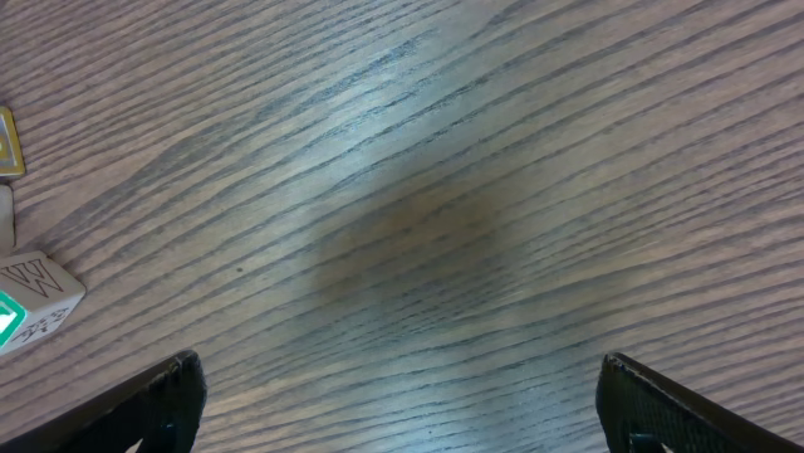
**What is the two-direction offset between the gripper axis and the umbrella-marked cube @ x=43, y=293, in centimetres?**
left by 15.6 centimetres and down by 3.0 centimetres

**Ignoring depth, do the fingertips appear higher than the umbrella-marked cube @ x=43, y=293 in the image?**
no

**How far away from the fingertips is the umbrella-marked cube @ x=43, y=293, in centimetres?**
about 17.6 centimetres

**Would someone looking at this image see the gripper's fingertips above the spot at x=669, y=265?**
no

